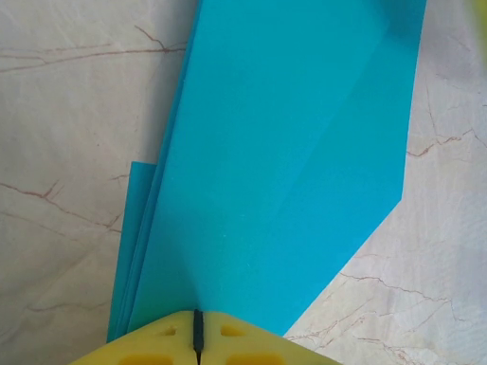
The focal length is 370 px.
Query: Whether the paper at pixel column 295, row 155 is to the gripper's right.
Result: Yes
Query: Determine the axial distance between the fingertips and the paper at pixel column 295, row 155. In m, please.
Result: The axial distance from the jaws to the paper at pixel column 295, row 155 is 0.032 m.
